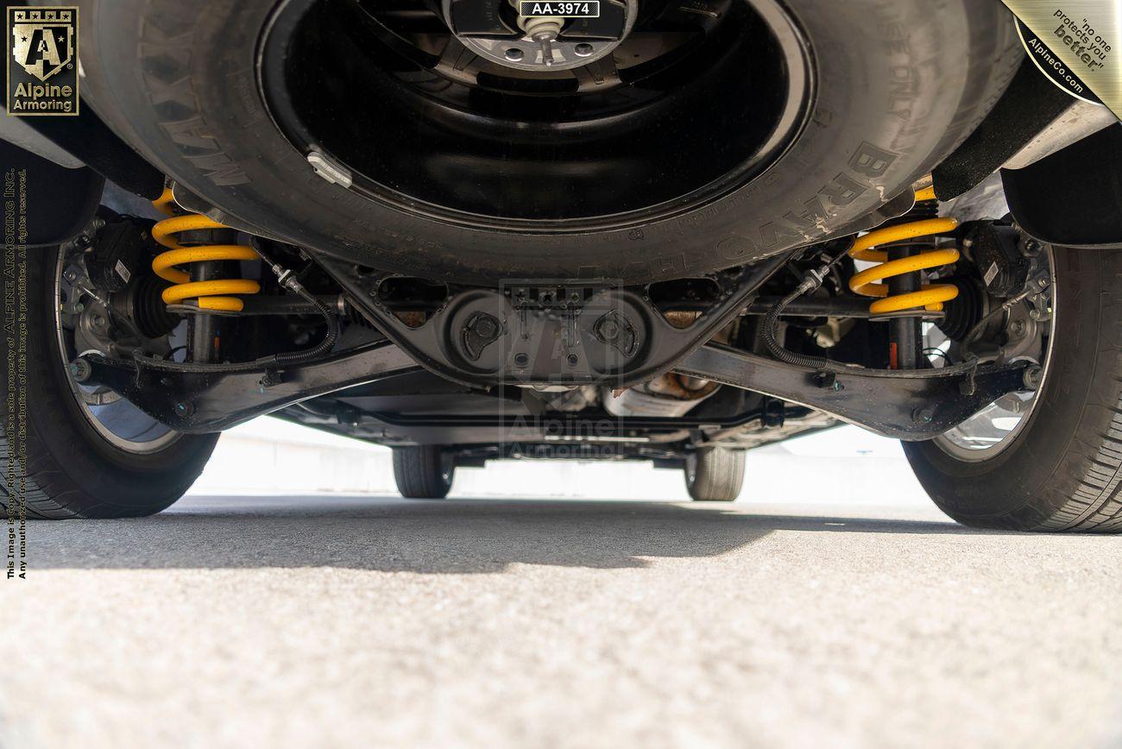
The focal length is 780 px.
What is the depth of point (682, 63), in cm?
92.5
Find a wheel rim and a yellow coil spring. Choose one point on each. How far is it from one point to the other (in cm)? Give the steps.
Wheel rim: pixel (1005, 407), depth ~ 129.7 cm
Yellow coil spring: pixel (197, 254), depth ~ 109.8 cm
Gap across the image ~ 127.6 cm
Depth gap = 129.7 - 109.8 = 19.9 cm
Total distance = sqrt(gap across the image**2 + depth gap**2) = sqrt(127.6**2 + 19.9**2) = 129.1 cm
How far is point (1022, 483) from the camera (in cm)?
115.0
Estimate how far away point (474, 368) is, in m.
1.023
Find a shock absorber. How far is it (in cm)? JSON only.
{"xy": [905, 275], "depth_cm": 113.4}
